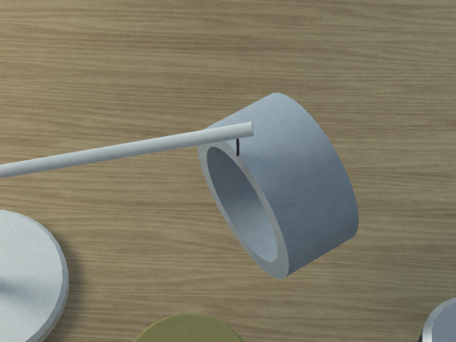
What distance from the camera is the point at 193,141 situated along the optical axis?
1.660 ft

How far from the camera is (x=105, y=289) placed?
2.163 feet

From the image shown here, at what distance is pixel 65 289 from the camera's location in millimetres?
647

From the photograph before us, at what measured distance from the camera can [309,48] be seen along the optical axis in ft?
2.530

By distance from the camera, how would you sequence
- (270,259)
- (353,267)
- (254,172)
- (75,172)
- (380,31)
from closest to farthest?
(254,172), (270,259), (353,267), (75,172), (380,31)

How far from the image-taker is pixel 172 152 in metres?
0.719

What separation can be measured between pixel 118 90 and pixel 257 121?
237mm

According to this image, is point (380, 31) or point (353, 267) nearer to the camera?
point (353, 267)

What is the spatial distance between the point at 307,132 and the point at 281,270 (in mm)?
83

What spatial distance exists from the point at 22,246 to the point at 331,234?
0.233 meters

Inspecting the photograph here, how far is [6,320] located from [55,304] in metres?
0.033

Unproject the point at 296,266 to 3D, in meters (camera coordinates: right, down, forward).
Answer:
(0.039, 0.054, 0.545)

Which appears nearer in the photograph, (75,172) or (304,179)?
(304,179)

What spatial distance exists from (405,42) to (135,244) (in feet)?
0.903

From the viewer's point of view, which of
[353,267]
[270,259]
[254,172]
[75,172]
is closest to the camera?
[254,172]

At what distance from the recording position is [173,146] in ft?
1.669

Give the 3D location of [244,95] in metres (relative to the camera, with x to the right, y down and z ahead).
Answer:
(0.012, -0.059, 0.747)

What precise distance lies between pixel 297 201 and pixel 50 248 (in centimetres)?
21.4

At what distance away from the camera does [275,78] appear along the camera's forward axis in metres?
0.755

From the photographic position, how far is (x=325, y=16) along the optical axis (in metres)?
0.789

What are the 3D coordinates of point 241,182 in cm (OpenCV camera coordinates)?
(0.9, 0.7, 60.3)

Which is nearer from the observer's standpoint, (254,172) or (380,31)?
(254,172)

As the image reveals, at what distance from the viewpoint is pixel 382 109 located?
2.421ft
